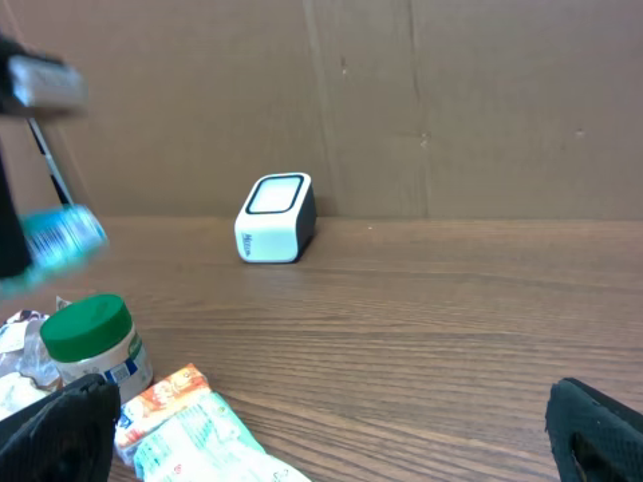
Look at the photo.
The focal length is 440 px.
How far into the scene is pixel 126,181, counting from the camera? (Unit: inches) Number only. 36.3
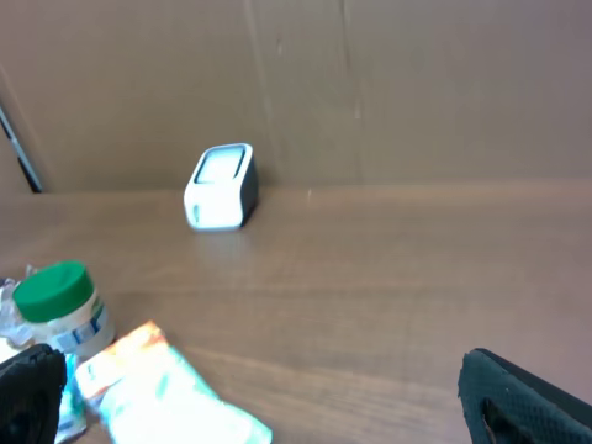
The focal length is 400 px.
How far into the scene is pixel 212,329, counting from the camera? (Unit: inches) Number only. 15.3
